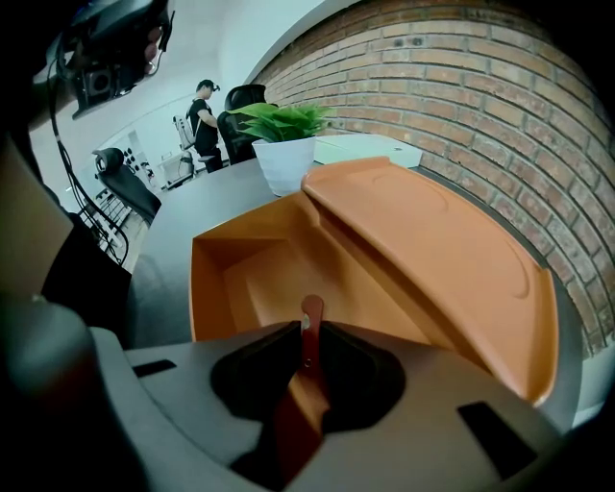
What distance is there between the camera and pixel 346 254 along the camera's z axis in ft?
0.52

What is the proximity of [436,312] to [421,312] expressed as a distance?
1.6 cm

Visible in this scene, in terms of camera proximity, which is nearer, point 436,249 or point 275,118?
point 436,249

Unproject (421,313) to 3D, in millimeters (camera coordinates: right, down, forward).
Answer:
(90, 51, 91)

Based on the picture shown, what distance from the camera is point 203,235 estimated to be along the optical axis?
0.12 m

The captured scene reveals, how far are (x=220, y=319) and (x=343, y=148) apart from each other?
40.5cm

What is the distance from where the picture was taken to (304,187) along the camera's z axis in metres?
0.14

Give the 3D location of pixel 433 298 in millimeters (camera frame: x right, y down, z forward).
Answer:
(69, 27, 62)

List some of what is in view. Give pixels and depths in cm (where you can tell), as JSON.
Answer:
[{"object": "box", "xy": [279, 279], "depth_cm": 14.9}, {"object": "person", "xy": [204, 116]}]

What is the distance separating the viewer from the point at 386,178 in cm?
14.6

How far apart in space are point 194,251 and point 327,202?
0.413ft

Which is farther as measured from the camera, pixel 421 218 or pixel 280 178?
pixel 280 178

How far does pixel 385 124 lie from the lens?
0.43 metres

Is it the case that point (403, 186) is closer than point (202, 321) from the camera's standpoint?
No

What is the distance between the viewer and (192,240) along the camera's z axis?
11.4 centimetres

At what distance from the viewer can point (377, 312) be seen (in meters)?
0.12

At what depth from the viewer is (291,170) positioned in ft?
0.74

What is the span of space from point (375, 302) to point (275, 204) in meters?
0.14
